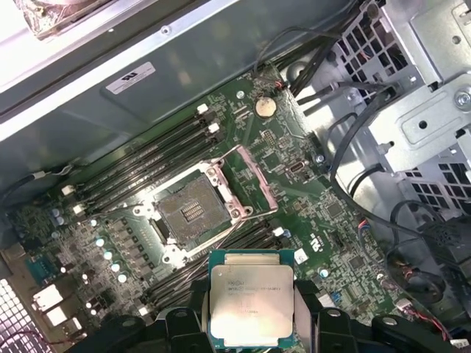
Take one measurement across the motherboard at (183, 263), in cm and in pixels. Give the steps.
Physical span ≈ 28.2 cm
Opposite edges: (77, 318), (330, 188)
Span in the image = √((330 − 77)² + (318 − 188)²) = 284 px
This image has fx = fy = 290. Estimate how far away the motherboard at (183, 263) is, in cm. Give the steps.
Depth = focal length × physical span ÷ span in the image = 290 × 28.2 ÷ 284 = 28.8 cm
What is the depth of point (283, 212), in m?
0.294
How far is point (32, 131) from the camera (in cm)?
17.0
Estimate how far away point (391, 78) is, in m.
0.242
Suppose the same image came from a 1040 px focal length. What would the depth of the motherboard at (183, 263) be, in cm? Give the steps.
Depth = focal length × physical span ÷ span in the image = 1040 × 28.2 ÷ 284 = 103.3 cm
